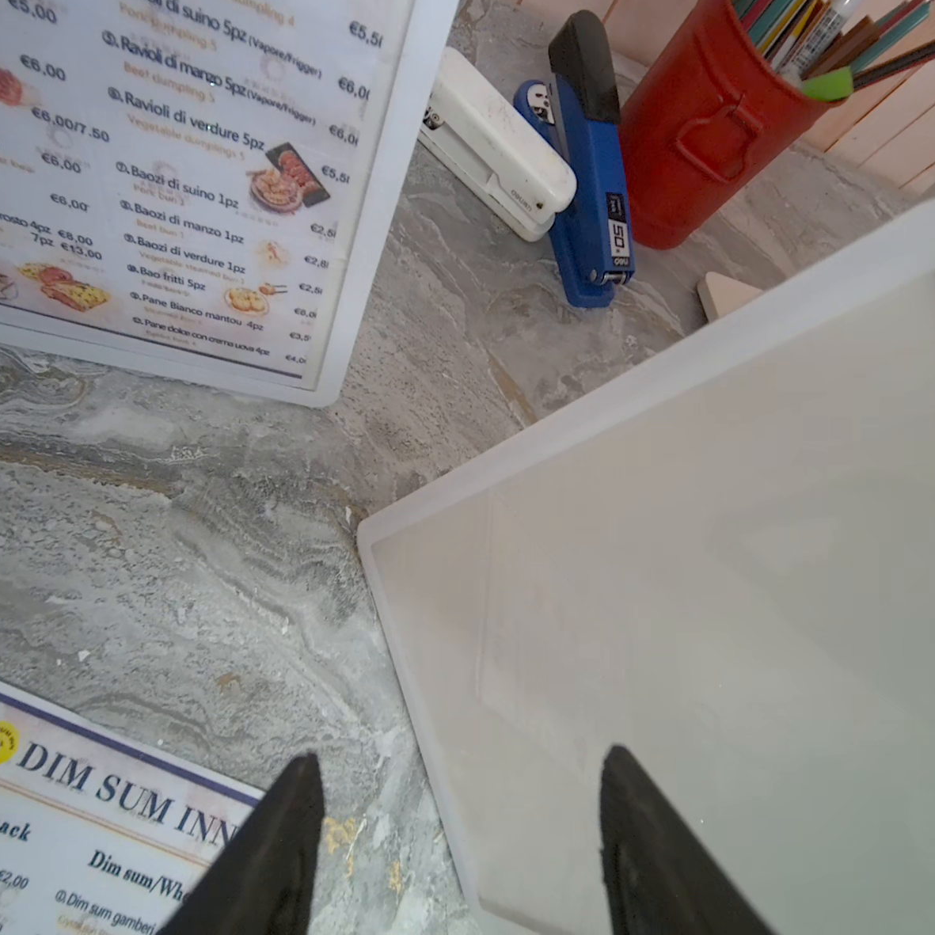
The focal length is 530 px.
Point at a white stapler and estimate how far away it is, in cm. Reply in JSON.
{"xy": [481, 138], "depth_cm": 29.1}
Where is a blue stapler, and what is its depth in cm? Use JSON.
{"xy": [571, 112], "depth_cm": 31.0}
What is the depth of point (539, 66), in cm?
37.0
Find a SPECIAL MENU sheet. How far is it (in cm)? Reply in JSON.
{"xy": [106, 151], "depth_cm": 15.3}
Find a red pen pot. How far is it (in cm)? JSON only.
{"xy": [713, 115], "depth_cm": 28.1}
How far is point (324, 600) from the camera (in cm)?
23.2
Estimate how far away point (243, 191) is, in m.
0.17
